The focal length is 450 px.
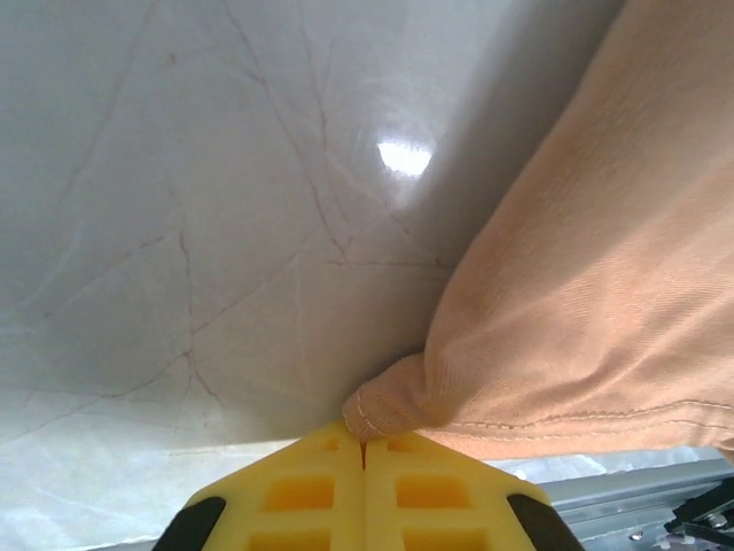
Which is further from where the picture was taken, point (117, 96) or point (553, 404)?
point (553, 404)

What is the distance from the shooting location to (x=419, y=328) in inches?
3.06

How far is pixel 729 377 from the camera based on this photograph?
0.113 m

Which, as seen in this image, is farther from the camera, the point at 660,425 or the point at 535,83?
the point at 660,425

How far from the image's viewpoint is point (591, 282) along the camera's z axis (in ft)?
0.237

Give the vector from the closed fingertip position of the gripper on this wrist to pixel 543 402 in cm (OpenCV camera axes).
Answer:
(3.9, -0.8, 0.4)

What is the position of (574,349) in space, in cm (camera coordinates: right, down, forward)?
(4.0, 1.4, 8.5)

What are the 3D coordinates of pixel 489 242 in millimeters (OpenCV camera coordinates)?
(18, -5, 64)

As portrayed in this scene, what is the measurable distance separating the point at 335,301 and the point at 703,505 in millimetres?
349

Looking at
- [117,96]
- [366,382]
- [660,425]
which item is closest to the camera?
[117,96]

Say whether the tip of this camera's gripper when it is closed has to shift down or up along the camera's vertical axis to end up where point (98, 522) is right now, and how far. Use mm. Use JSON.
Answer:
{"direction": "down", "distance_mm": 20}

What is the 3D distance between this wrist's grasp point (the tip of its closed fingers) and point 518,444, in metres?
0.042

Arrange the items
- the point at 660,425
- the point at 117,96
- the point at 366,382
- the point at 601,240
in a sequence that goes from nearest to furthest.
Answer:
the point at 117,96 → the point at 601,240 → the point at 366,382 → the point at 660,425

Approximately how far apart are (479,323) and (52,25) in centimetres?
6.3

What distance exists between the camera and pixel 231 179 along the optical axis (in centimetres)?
4.9

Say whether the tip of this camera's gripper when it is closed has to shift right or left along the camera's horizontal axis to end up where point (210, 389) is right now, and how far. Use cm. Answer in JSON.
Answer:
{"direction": "left", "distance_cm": 2.6}

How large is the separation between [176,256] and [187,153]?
1.4 centimetres

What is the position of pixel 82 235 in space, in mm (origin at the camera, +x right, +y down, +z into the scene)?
(-31, -5, 49)

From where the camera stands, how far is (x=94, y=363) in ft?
0.208

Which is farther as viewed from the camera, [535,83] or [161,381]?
[161,381]

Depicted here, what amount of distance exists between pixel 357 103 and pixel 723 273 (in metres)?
0.077

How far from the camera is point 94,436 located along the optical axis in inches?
3.00

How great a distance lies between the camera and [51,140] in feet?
0.135

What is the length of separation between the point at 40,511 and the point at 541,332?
0.340 feet

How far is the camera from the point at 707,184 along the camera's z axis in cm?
6.3

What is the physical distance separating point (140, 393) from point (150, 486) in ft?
0.117

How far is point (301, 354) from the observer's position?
0.074 m
